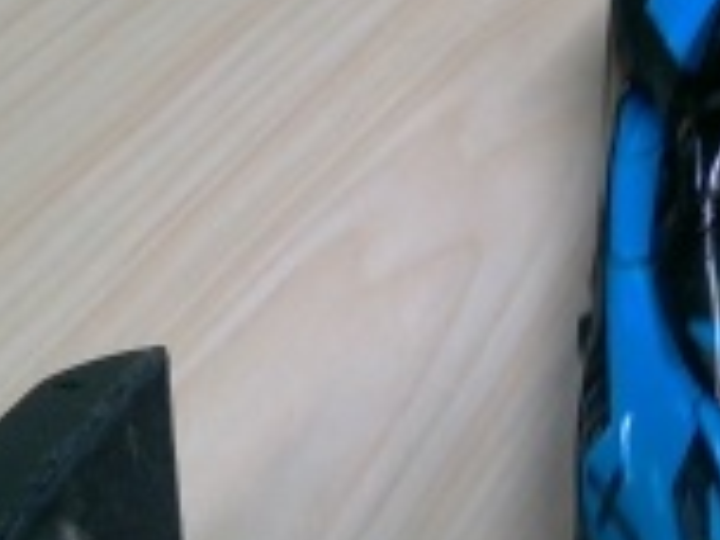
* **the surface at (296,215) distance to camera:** 20.9 cm
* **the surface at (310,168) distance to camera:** 21.7 cm
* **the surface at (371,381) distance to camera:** 18.1 cm
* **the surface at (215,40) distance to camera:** 24.7 cm
